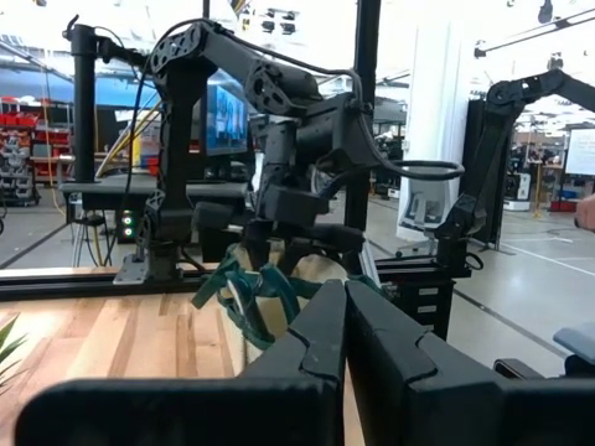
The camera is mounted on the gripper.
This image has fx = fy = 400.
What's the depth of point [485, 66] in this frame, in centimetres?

The camera is 419.7 cm from point [485, 66].

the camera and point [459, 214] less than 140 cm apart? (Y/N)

Y.

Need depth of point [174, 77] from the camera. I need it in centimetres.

Looks like 60.5 cm.

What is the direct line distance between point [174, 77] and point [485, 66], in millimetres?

The distance is about 4444 mm.

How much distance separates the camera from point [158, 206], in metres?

It's about 0.663 m away.

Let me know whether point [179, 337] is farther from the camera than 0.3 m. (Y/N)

Y.

